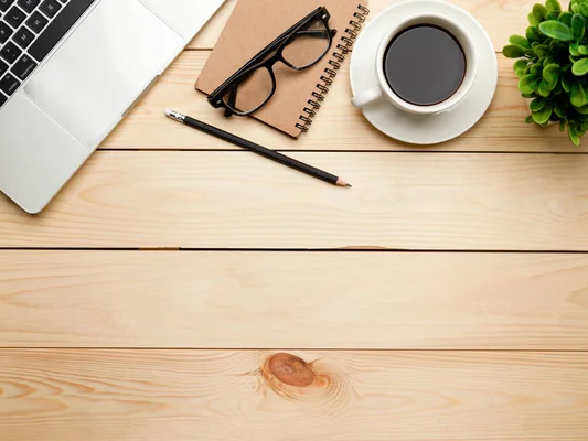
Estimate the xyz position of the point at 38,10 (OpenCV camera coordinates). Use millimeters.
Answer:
(-310, -254, 685)

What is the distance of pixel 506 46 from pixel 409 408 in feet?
1.51

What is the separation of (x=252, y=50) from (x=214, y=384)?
0.44 meters

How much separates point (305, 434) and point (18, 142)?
519mm

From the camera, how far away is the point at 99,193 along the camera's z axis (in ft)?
2.43

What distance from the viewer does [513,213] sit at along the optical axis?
73cm

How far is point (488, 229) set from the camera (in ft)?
2.39

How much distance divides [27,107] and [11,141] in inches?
1.8

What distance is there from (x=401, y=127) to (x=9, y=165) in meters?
0.49

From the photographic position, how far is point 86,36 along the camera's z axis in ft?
2.30

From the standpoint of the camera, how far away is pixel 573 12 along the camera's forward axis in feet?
1.98

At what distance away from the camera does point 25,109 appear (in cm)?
70

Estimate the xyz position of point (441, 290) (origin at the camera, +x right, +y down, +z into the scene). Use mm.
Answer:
(192, 91, 730)

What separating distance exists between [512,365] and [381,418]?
0.60ft

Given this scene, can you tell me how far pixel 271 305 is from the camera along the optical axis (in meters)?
0.73

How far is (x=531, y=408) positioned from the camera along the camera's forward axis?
2.39ft

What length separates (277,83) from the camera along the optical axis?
0.74m

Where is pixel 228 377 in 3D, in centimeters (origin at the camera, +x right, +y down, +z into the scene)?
(-8, 21, 74)
